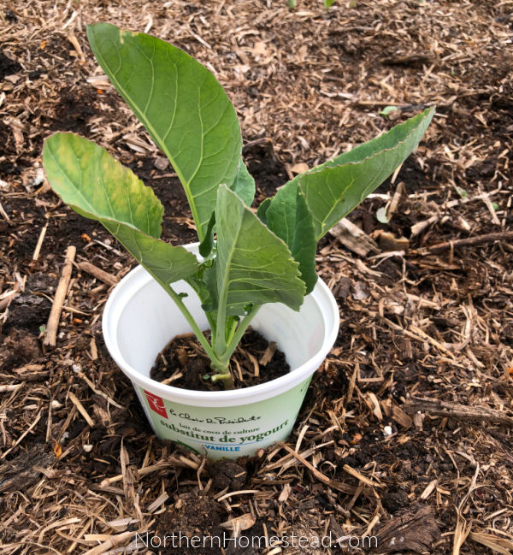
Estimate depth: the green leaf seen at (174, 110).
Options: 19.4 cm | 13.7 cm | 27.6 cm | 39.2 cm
39.2 cm
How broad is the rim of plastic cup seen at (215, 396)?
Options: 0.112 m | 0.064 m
0.112 m
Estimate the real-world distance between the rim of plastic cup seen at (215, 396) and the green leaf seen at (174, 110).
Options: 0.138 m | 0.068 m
0.138 m
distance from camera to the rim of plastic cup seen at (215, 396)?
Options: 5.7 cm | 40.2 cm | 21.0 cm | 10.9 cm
40.2 cm
